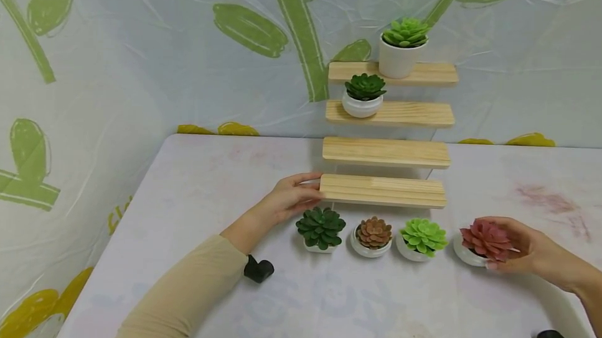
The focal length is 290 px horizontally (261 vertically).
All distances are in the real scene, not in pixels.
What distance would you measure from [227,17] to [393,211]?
1.413 feet

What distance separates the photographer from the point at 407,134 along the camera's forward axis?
630mm

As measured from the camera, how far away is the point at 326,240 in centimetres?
42.0

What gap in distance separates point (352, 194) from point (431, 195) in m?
0.123

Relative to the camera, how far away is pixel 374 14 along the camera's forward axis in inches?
17.02

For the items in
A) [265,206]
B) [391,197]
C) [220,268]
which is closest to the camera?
[220,268]

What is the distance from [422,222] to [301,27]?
1.226 ft

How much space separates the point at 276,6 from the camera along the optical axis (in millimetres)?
427

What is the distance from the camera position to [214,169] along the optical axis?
0.597 metres

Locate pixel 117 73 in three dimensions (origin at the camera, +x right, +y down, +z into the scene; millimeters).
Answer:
(-330, -188, 519)

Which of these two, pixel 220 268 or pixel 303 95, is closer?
pixel 220 268

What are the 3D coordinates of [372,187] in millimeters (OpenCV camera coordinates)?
(118, 34, 482)

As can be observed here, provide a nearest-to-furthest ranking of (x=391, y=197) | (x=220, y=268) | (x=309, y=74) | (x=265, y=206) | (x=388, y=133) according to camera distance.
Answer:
(x=220, y=268), (x=265, y=206), (x=391, y=197), (x=309, y=74), (x=388, y=133)

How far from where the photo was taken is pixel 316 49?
485mm

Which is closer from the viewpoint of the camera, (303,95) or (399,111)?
(399,111)

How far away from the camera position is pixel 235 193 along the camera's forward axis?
1.837ft

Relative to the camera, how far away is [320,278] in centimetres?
44.4

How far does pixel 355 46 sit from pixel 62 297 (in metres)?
0.688

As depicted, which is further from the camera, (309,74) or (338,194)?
(309,74)

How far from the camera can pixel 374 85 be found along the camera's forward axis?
1.420ft

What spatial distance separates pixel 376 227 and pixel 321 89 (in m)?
0.298

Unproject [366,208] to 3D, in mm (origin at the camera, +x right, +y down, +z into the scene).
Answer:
(113, 75, 507)

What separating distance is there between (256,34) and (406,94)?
11.31 inches
